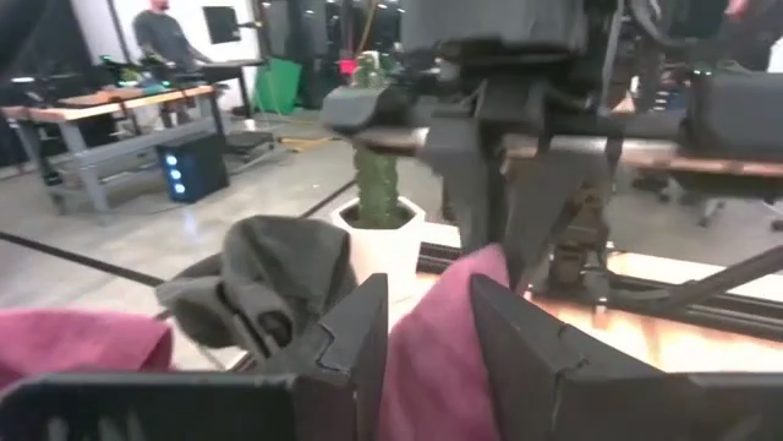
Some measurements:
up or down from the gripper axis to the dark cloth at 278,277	down
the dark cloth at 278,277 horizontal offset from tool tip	15.2 cm to the left
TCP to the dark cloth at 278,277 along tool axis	33.2 cm
